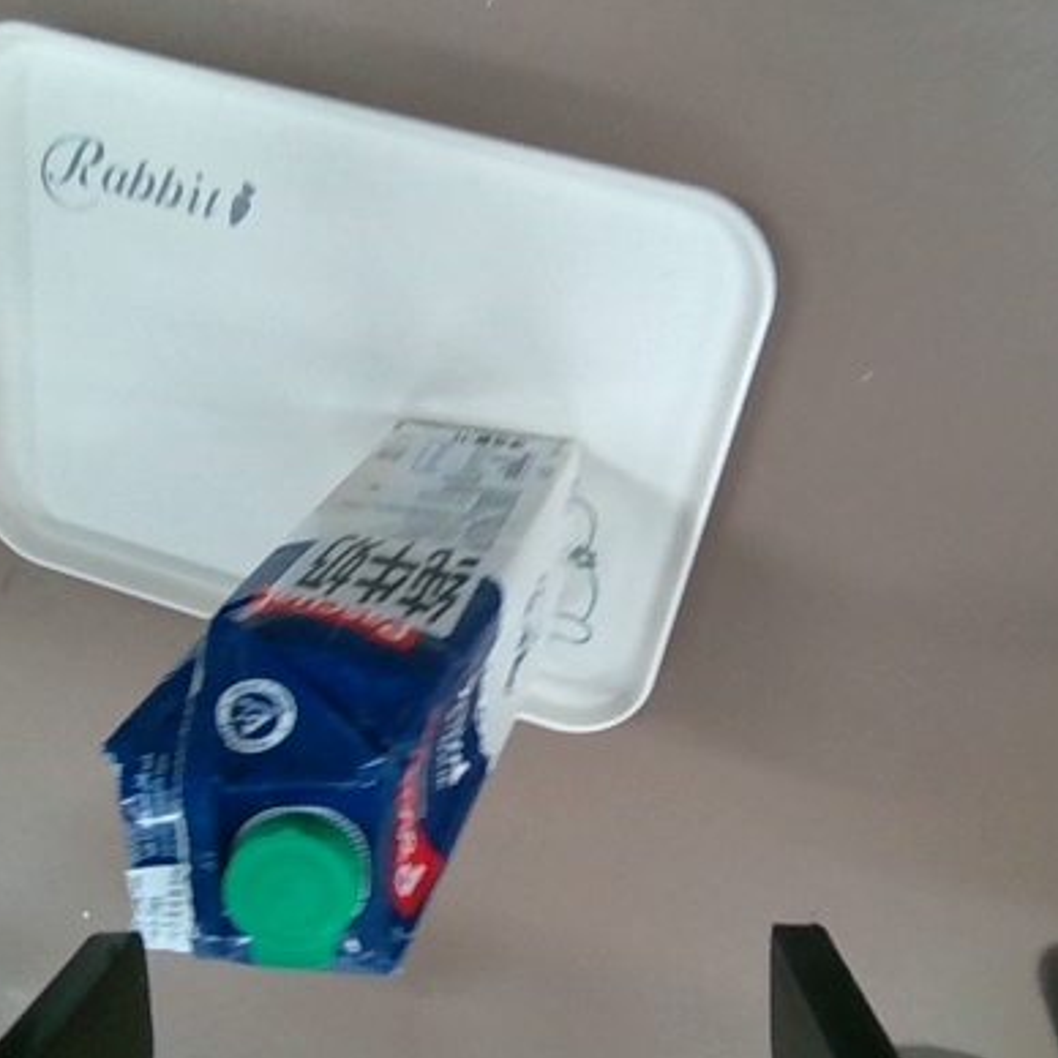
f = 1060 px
If the image were rotated 180 degrees, which side would the white tray near x=181, y=372 be on, right or left?
Answer: right
Moving sideways at a steady speed, the white tray near x=181, y=372 would exit the picture slowest by heading which way, right or left?
Answer: right
Because of the green cap near x=295, y=882, which side of the frame is the safe lane, left or right?
Answer: right
